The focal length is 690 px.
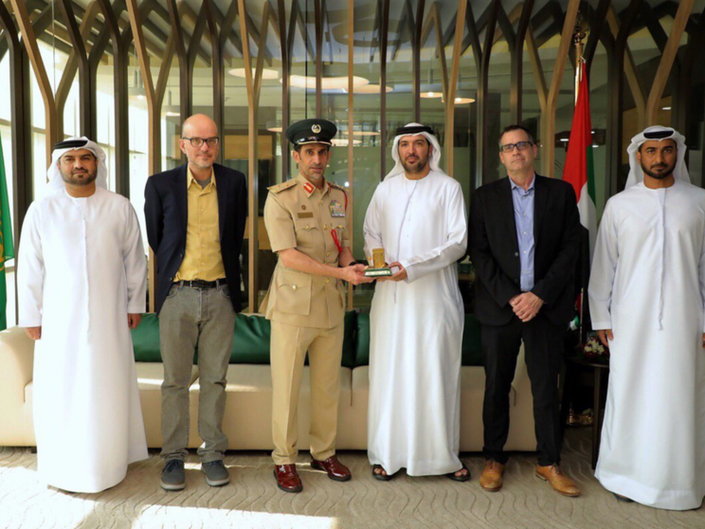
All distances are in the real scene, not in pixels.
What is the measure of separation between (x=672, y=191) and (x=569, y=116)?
7.41 ft

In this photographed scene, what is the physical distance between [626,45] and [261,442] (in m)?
4.31

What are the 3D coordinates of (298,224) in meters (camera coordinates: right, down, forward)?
(-0.29, -0.22, 3.78)

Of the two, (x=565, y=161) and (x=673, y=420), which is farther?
(x=565, y=161)

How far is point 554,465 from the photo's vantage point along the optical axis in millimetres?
3834

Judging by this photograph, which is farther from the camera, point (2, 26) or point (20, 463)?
point (2, 26)

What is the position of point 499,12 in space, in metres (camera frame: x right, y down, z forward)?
(1.26, -2.15, 5.84)

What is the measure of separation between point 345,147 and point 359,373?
2.14 metres

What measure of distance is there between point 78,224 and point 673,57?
14.1 feet

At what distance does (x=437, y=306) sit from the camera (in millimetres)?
3888

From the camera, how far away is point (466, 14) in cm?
587

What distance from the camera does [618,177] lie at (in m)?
5.71

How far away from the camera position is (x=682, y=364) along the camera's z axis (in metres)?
3.55

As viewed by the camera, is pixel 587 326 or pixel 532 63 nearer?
pixel 587 326

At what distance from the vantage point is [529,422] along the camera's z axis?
4284 millimetres

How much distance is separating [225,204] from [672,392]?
8.51 feet

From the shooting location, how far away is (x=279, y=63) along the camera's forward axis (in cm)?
597

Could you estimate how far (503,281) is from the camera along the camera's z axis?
378cm

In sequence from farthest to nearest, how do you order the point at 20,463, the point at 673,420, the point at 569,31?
the point at 569,31 > the point at 20,463 > the point at 673,420

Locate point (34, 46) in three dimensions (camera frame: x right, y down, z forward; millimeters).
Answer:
(-2386, -1633, 5220)

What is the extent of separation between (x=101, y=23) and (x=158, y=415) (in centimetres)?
351

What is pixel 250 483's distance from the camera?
12.8 feet

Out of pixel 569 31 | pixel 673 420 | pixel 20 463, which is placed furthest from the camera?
pixel 569 31
